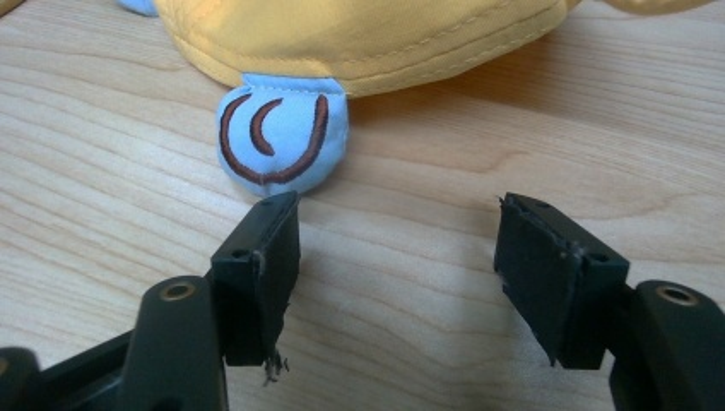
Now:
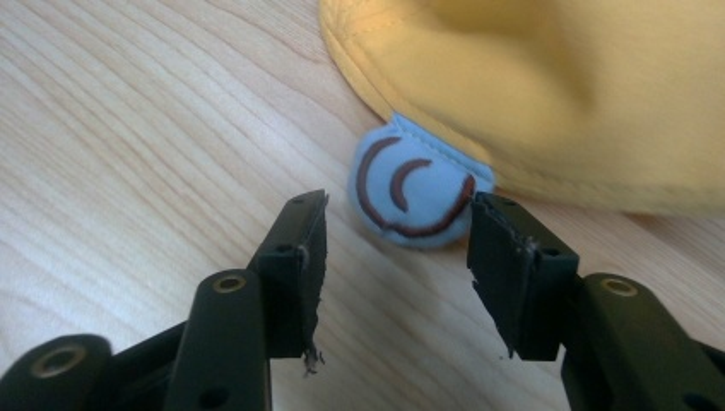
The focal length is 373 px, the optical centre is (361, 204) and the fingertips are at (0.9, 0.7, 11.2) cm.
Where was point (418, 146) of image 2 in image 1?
[269, 92]
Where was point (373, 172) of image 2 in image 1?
[233, 131]
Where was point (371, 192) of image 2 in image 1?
[237, 151]
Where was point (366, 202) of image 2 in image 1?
[236, 163]
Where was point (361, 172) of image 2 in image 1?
[223, 136]
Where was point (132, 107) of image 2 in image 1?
out of view
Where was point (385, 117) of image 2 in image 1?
[238, 84]
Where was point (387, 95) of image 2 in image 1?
[230, 61]
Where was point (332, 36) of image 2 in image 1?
[179, 39]
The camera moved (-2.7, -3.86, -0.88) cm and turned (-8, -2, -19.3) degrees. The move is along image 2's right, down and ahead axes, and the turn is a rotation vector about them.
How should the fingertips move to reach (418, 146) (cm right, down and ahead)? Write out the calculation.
Match in image 1: (269, 92)
Lens distortion: small
Corrected for the turn = (269, 92) rotated by (8, 2, 19.3) degrees = (331, 10)
Parallax in y = 10 - 146 = -136 px
Pixels from centre = 10 - 204 = -194 px
Depth = (focal length * move down - pixels from centre * move ahead) / parallax = (373 * (-3.86) - (-194) * (-0.88)) / (-136) = (-1439.78 - 170.72) / (-136) = -1610.5 / (-136) = 11.8 cm
Right of the camera = (x - centre x) * depth / focal length = (418 - 361) * 11.8 / 373 = 1.8 cm
Down from the camera = (y - centre y) * depth / focal length = (146 - 204) * 11.8 / 373 = -1.8 cm
From the fingertips = (right, down, depth) - fingertips = (1.8, -1.8, 11.8) - (0.9, 0.7, 11.2) = (0.9, -2.5, 0.6) cm
Between the fingers? no
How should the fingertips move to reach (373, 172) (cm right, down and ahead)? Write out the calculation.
Match in image 1: (233, 131)
Lens distortion: small
Corrected for the turn = (233, 131) rotated by (8, 2, 19.3) degrees = (283, 39)
Parallax in y = 39 - 172 = -133 px
Pixels from centre = 39 - 204 = -165 px
Depth = (focal length * move down - pixels from centre * move ahead) / parallax = (373 * (-3.86) - (-165) * (-0.88)) / (-133) = (-1439.78 - 145.2) / (-133) = -1584.98 / (-133) = 11.9 cm
Right of the camera = (x - centre x) * depth / focal length = (373 - 361) * 11.9 / 373 = 0.4 cm
Down from the camera = (y - centre y) * depth / focal length = (172 - 204) * 11.9 / 373 = -1.0 cm
From the fingertips = (right, down, depth) - fingertips = (0.4, -1.0, 11.9) - (0.9, 0.7, 11.2) = (-0.5, -1.7, 0.7) cm
Between the fingers? maybe
